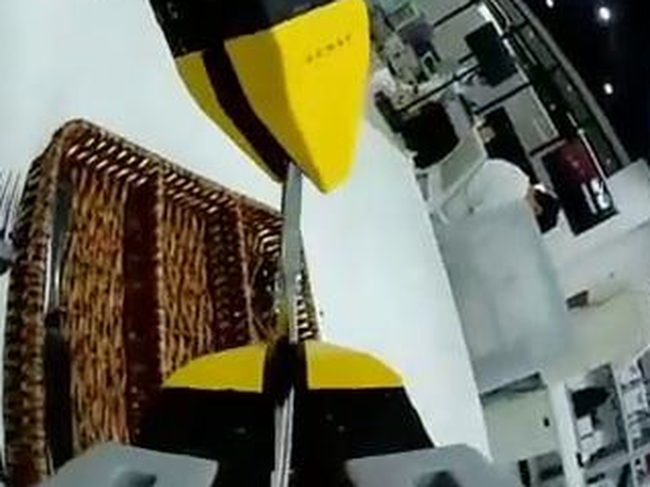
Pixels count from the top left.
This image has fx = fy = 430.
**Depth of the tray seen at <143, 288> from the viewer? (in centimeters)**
It's about 26.9 cm away.

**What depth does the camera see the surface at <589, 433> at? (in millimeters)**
Its depth is about 3392 mm.

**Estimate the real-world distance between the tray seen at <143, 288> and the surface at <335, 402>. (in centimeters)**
Just about 22.2 cm.

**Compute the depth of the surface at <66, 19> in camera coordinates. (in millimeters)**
The surface at <66, 19> sits about 302 mm away.

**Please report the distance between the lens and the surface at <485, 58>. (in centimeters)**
About 362.3 cm from the camera.

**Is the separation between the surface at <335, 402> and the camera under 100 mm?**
Yes

